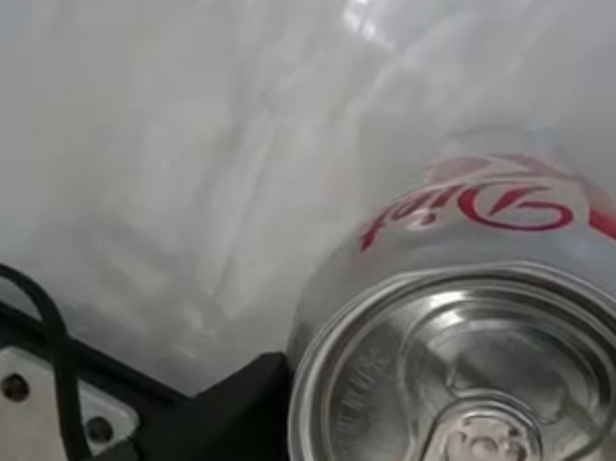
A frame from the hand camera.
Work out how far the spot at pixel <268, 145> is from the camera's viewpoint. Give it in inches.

Close to 9.7 inches.

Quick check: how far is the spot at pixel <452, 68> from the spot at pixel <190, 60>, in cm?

About 9.1 centimetres, straight-line.

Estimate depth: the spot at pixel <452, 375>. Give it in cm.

Maybe 8.9 centimetres.

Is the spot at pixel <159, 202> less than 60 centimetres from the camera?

yes

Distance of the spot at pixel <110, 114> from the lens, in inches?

About 10.1 inches from the camera.

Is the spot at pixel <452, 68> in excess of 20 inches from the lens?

no

